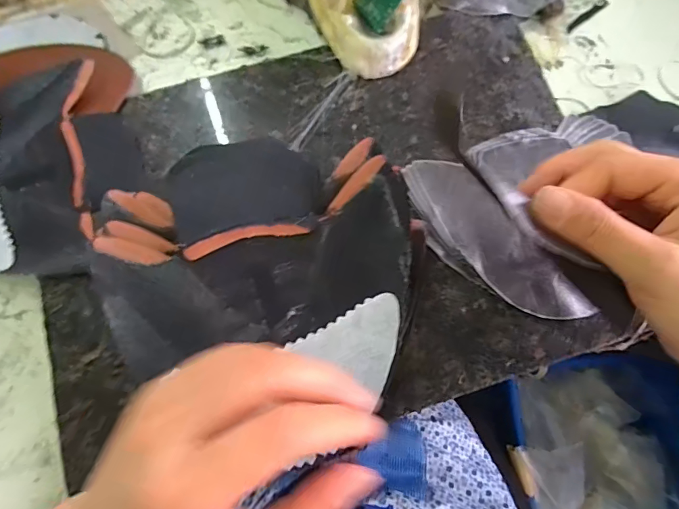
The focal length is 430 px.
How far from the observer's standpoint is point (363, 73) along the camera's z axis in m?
0.411

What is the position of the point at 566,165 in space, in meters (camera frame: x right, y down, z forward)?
(0.117, -0.045, 0.215)

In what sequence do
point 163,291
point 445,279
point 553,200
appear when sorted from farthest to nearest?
point 445,279 > point 163,291 > point 553,200

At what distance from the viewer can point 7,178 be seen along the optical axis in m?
0.403

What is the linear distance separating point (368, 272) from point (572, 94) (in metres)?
0.323

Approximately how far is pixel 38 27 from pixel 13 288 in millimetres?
284

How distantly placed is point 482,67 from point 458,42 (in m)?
0.036

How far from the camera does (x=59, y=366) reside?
35.9cm

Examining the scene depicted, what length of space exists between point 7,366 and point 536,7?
61.4 cm

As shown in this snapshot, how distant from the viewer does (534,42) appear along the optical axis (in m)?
0.451

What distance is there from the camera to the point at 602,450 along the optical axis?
0.703m

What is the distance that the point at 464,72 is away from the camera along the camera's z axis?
1.381 feet

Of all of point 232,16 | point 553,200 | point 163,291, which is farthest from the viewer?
point 232,16

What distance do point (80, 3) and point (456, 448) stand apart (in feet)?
2.129

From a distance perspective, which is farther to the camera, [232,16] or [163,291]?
[232,16]

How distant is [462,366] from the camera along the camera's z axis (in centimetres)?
34.5

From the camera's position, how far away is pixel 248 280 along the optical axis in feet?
0.918

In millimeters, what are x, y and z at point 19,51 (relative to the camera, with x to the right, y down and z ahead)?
(-331, -210, 467)

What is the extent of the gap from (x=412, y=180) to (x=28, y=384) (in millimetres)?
378

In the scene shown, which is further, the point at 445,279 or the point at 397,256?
the point at 445,279

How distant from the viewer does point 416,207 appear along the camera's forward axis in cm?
37.8

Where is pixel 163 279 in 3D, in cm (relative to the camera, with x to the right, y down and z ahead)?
(-11.2, 1.7, 28.2)

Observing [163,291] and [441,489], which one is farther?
[441,489]
